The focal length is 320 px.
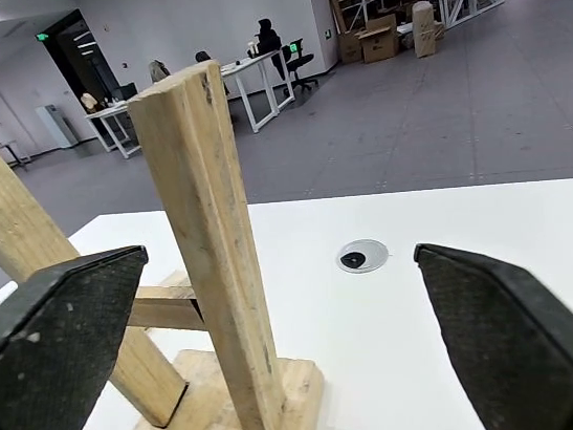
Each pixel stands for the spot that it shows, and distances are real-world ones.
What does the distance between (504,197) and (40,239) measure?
0.437 metres

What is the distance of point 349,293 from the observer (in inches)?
12.58

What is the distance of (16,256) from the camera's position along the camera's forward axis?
17.9cm

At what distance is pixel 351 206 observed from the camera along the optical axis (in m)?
0.458

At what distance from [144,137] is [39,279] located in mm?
57

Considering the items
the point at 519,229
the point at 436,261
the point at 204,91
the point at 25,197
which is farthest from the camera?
the point at 519,229

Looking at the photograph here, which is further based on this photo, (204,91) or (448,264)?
(204,91)

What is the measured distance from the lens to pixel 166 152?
0.107 m

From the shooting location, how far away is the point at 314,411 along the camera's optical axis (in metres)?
0.224

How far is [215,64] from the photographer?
0.128 meters

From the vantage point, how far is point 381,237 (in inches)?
14.86

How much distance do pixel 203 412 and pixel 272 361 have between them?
9.1 cm

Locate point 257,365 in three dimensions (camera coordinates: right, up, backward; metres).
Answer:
(-0.016, -0.079, -0.163)

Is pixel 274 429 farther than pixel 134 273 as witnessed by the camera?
Yes

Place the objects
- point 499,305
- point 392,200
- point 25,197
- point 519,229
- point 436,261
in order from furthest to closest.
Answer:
point 392,200 → point 519,229 → point 25,197 → point 436,261 → point 499,305

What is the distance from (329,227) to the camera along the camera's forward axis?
43.2 cm

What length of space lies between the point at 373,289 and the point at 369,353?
0.071 m

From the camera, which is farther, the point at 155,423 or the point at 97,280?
the point at 155,423

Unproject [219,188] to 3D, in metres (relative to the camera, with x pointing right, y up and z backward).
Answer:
(-0.026, 0.010, -0.125)

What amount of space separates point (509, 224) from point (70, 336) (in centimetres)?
38.4

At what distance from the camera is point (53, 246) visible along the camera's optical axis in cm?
19.7

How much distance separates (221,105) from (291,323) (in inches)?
9.31

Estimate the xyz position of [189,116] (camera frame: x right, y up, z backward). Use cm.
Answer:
(-3.1, 3.1, -10.5)
